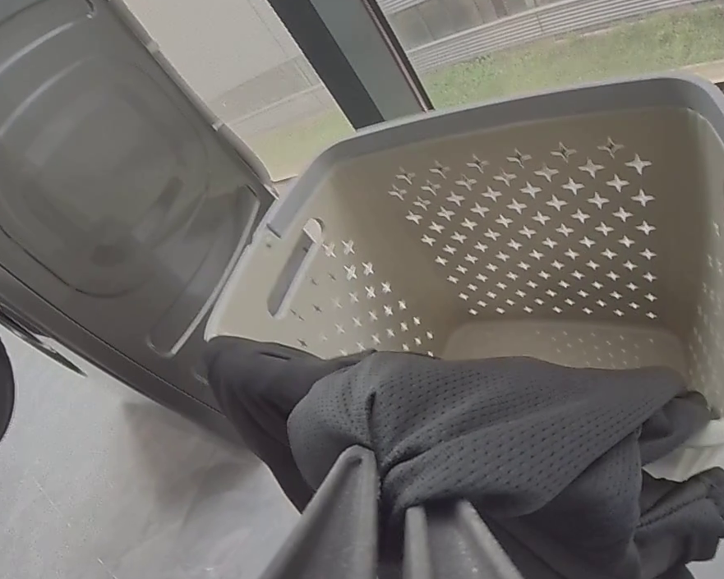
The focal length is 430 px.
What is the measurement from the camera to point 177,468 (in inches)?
31.23

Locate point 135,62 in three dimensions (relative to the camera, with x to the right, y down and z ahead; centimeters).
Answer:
(-32.1, -30.7, 50.0)

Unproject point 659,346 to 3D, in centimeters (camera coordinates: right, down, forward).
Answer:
(35.1, 7.8, 44.5)

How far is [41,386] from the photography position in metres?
1.375

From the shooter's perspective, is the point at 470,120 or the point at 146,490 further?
the point at 146,490

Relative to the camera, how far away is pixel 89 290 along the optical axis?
46.8 cm

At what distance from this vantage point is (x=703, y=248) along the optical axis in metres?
0.288

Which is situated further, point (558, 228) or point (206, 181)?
point (206, 181)

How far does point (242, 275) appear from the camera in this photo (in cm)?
37.5

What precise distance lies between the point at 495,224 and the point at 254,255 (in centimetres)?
24.9

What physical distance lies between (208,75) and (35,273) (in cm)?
67.6

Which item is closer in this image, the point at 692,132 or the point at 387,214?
the point at 692,132

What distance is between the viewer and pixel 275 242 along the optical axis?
403 mm

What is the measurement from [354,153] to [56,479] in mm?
1219

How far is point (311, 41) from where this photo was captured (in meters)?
0.580

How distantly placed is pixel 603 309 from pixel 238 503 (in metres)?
0.628

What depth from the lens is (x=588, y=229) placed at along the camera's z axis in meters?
0.387

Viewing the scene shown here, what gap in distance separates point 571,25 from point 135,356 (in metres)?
0.818

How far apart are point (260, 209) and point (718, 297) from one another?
24.91 inches

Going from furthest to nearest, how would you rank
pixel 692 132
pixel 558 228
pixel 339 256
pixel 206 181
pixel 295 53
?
pixel 295 53, pixel 206 181, pixel 339 256, pixel 558 228, pixel 692 132

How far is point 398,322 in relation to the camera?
1.782 feet

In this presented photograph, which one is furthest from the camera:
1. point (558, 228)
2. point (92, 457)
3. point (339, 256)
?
point (92, 457)

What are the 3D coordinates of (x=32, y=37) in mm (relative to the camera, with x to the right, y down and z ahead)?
(-407, -289, 383)
